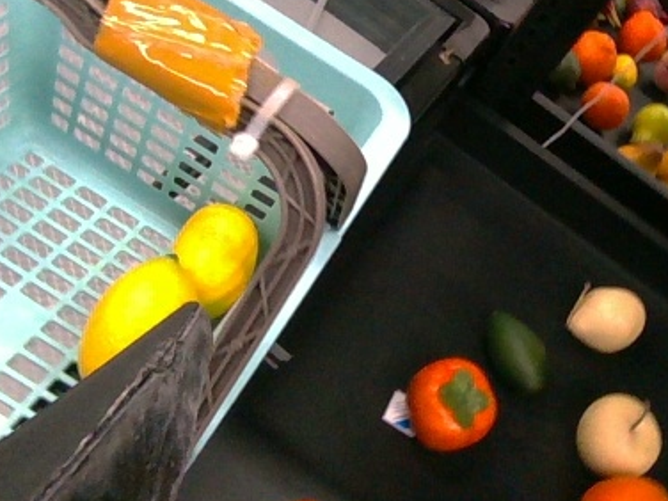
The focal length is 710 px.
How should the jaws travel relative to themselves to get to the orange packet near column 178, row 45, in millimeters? left: 83 millimetres, then up: 0 millimetres, then forward: 125 millimetres
